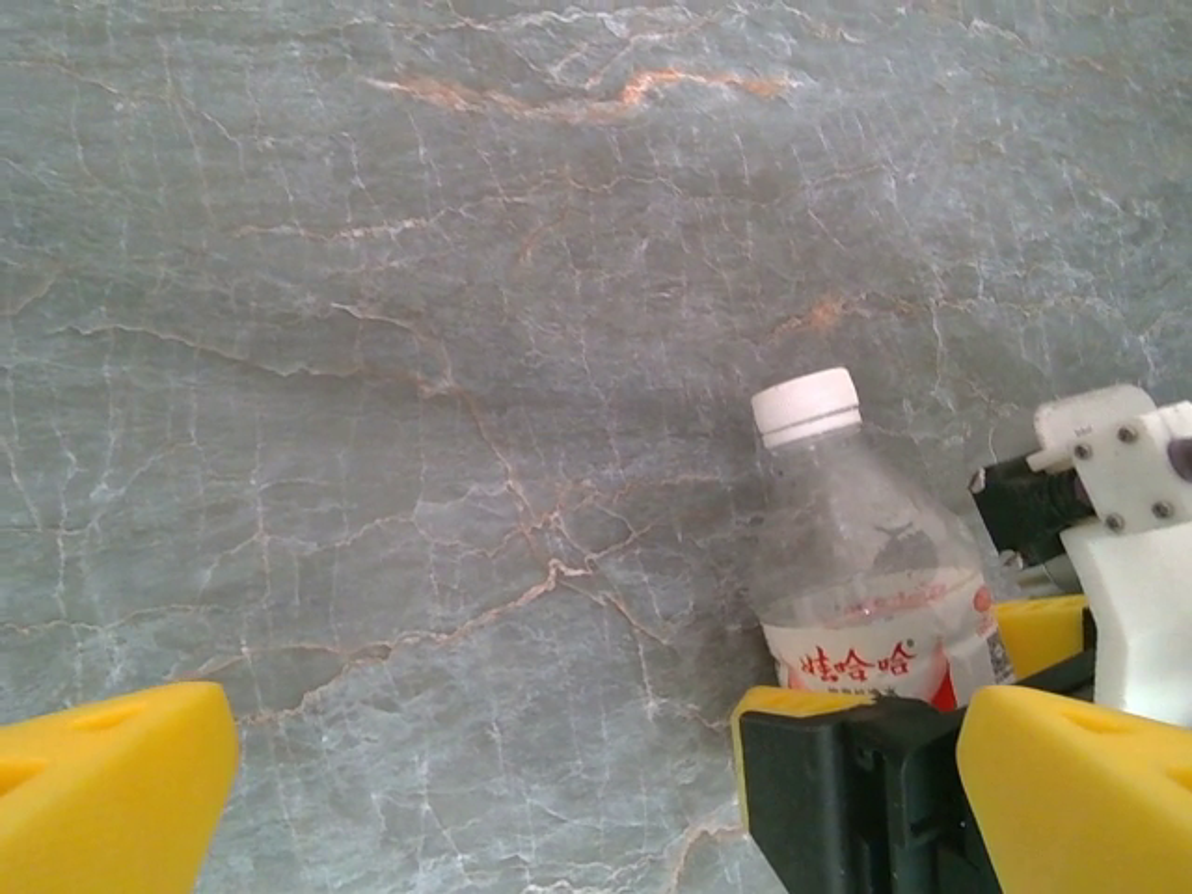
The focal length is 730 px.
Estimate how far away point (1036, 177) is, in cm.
36.4
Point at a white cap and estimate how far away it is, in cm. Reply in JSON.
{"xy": [805, 405], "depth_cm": 22.3}
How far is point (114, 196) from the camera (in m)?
0.199
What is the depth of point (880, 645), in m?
0.199
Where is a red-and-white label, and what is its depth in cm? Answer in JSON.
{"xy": [876, 656], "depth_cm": 19.9}
